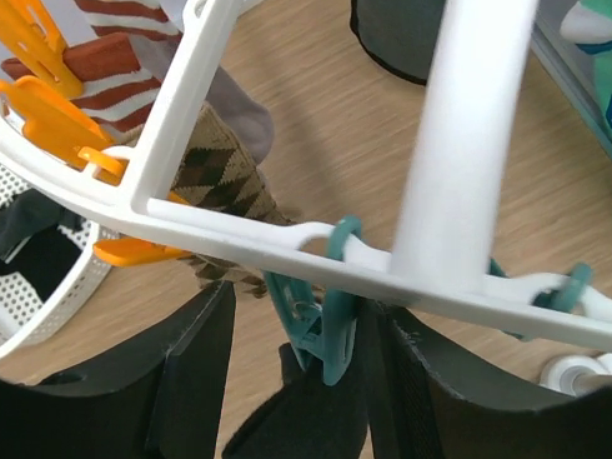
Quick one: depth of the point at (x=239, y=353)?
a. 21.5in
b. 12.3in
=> a
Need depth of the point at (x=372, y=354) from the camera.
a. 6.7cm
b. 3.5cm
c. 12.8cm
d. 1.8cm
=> c
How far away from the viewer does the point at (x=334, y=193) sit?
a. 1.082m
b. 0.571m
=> b
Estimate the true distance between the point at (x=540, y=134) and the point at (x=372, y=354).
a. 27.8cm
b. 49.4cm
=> b
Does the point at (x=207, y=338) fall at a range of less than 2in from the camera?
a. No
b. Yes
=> a
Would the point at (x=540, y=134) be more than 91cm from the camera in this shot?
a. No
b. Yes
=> a
